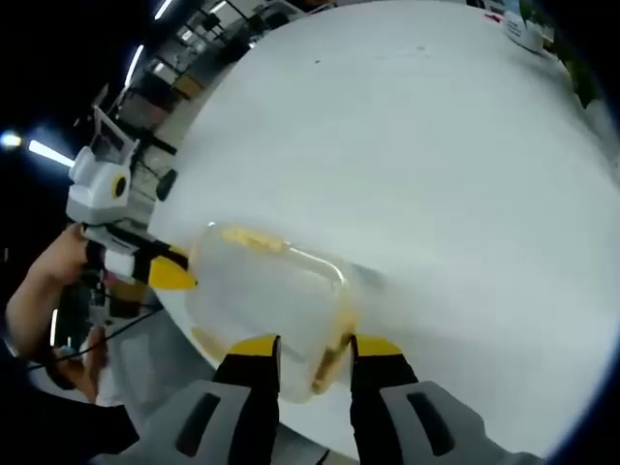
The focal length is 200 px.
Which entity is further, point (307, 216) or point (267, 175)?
point (267, 175)

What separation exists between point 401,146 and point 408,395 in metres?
0.224

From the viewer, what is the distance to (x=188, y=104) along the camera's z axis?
10.302 ft

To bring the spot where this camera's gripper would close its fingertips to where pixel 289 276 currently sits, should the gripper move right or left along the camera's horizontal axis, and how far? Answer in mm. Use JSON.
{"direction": "left", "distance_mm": 36}

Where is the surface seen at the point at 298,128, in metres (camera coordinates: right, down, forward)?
(-0.022, -0.165, 0.274)

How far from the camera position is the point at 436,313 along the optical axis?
0.485 feet

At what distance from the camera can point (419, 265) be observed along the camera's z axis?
16.5 cm

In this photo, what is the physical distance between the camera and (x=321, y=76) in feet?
0.955

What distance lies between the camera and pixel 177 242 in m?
0.369

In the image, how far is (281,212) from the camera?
0.819 feet

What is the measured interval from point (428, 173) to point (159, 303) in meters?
0.565

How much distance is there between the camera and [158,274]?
142 millimetres

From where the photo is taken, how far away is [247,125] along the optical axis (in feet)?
1.138

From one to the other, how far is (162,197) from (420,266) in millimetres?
618

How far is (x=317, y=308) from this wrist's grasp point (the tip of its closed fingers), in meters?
0.050

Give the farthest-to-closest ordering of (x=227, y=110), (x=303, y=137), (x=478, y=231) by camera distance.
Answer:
(x=227, y=110), (x=303, y=137), (x=478, y=231)

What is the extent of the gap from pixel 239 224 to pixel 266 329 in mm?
155

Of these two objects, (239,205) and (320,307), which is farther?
(239,205)

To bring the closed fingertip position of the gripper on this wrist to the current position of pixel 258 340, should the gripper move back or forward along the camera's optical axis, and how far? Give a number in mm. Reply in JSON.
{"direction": "back", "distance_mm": 36}

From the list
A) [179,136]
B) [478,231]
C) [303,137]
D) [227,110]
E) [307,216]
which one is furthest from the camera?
[179,136]

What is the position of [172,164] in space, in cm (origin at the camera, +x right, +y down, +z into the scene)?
(-46.6, -24.7, 53.0)

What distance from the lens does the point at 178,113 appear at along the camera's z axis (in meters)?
3.178

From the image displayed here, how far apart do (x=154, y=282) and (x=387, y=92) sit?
1.159 feet

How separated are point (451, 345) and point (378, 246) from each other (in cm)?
12.0

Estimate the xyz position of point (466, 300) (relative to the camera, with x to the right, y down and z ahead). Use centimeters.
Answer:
(13.4, 5.4, 13.7)

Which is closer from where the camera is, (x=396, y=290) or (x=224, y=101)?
(x=396, y=290)

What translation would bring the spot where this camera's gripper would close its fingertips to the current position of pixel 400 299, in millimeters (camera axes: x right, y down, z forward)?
(67, -1, 39)
